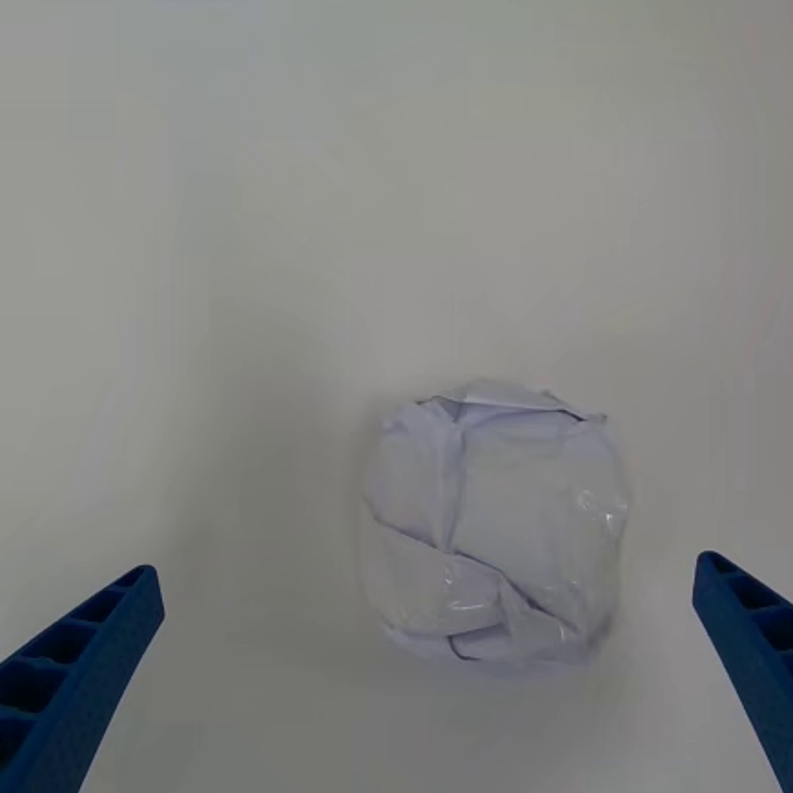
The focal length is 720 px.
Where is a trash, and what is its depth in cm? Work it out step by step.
Pixel: (494, 527)
Endpoints: (485, 661), (502, 385)
Size in pixels = √((502 - 485)² + (661 - 385)²) = 277 px
Real size ≈ 6.8 cm
Depth = focal length × real size / size in pixels = 720 × 6.8 / 277 = 17.7 cm
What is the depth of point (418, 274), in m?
0.25
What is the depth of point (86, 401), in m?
0.23
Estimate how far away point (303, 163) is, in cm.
26.6
